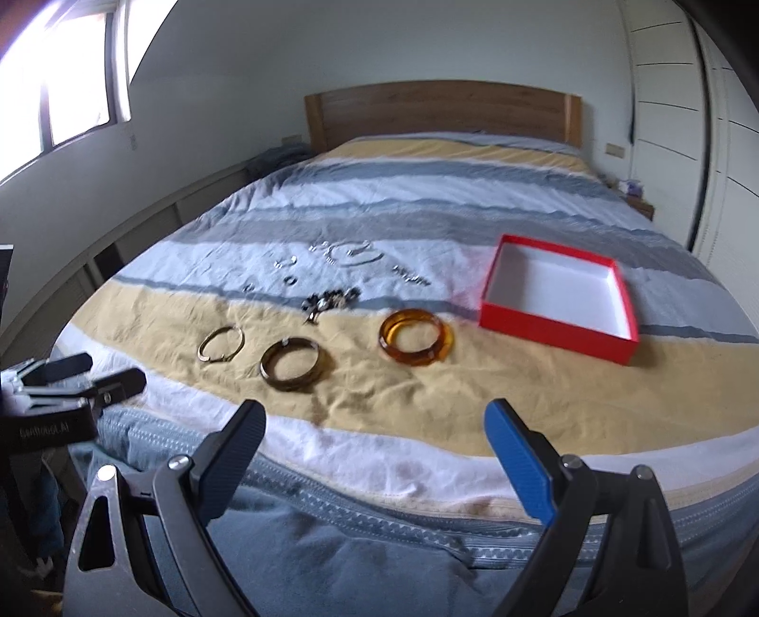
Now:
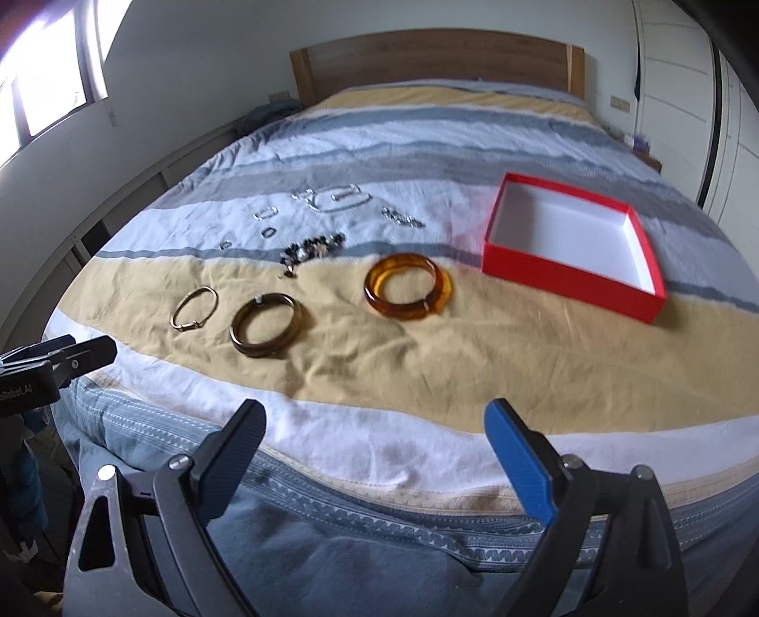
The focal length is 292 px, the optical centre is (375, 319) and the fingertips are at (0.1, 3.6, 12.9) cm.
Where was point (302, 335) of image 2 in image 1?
[325, 374]
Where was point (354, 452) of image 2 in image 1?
[372, 469]
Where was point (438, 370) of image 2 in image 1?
[441, 406]
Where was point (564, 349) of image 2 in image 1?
[545, 389]
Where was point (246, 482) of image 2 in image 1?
[277, 493]
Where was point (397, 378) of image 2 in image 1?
[407, 412]
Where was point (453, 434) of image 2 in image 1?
[453, 456]
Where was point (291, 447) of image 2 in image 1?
[318, 465]
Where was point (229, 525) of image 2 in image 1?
[268, 527]
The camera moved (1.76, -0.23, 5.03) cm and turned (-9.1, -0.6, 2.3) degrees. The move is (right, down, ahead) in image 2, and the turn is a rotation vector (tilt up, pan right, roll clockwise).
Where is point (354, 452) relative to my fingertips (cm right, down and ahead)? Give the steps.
In image 1: (372, 469)
Lens distortion: too large to triangulate
Depth by eye ≈ 17.6 cm
Right of the camera ≈ -1.4 cm
Down from the camera ≈ 8.6 cm
Offset = (right, down, depth) - fingertips = (-1.4, 8.6, 17.6) - (0.1, 3.6, 12.9) = (-1.5, 5.0, 4.7) cm
Between the fingers? no
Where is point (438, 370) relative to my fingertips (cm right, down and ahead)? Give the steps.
In image 1: (441, 406)
Lens distortion: too large to triangulate
Depth by eye ≈ 21.1 cm
Right of the camera ≈ 4.7 cm
Down from the camera ≈ 3.8 cm
Offset = (right, down, depth) - fingertips = (4.7, 3.8, 21.1) - (0.1, 3.6, 12.9) = (4.6, 0.2, 8.2) cm
Between the fingers? no
